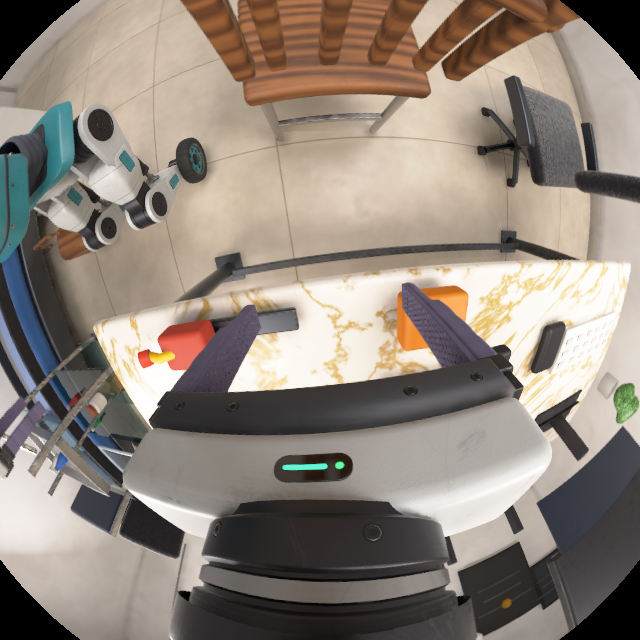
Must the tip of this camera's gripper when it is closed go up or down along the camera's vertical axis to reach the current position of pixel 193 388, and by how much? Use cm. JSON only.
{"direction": "down", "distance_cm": 4.6}

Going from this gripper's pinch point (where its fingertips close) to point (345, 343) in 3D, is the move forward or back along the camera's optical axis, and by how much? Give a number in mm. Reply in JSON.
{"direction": "forward", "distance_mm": 178}

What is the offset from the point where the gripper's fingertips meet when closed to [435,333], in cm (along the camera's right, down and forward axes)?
(6.0, 2.0, -7.7)

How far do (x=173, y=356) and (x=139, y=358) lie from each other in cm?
5.8

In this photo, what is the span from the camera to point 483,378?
0.213 feet

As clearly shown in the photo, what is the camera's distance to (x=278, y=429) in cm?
6.4

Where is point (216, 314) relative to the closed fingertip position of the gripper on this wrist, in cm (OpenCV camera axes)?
(-17.0, 0.4, 14.6)

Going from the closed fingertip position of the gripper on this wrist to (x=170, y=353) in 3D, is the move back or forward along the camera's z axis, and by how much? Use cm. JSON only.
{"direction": "forward", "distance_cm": 8.1}

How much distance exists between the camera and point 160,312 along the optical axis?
0.349 m

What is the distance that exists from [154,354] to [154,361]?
0.033ft

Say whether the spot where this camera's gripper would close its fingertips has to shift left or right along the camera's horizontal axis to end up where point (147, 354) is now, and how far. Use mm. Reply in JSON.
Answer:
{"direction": "left", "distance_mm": 257}

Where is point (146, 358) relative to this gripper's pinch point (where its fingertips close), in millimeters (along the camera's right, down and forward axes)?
(-258, 68, 74)

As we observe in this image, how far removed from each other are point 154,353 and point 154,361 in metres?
0.012

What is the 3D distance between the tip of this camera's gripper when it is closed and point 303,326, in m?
0.166

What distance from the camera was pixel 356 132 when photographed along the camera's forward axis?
822 millimetres

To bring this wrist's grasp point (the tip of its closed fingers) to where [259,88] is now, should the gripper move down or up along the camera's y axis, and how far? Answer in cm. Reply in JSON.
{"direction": "up", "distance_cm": 53.4}

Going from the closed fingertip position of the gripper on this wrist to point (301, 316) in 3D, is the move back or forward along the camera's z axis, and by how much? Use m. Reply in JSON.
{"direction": "forward", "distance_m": 0.154}

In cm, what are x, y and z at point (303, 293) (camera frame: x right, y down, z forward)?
(-2.4, -3.8, 34.6)

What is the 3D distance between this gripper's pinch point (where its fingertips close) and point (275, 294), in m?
0.158

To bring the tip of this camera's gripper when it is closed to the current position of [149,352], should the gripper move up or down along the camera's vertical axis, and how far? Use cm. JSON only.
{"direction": "down", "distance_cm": 6.0}
